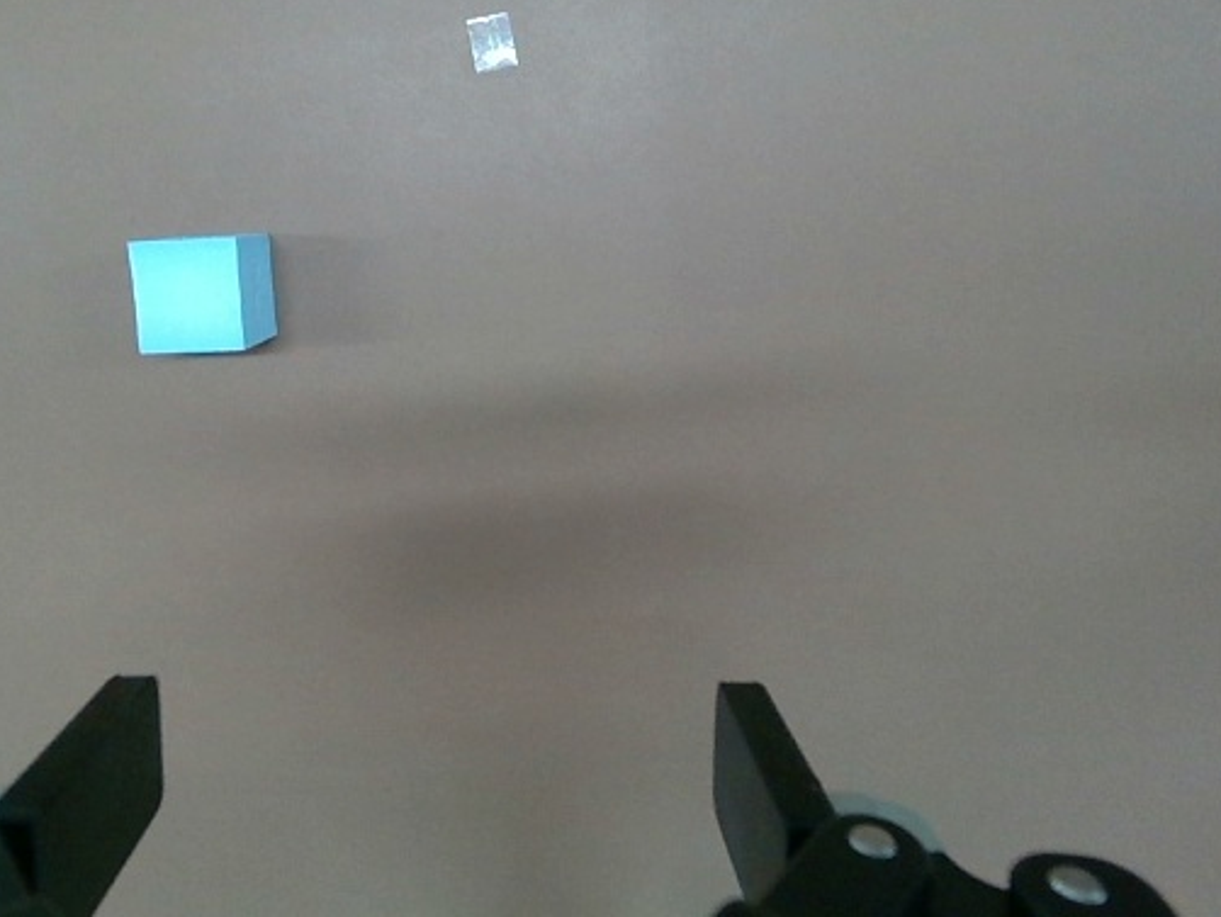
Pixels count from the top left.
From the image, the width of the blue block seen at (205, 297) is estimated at 7.5 cm.
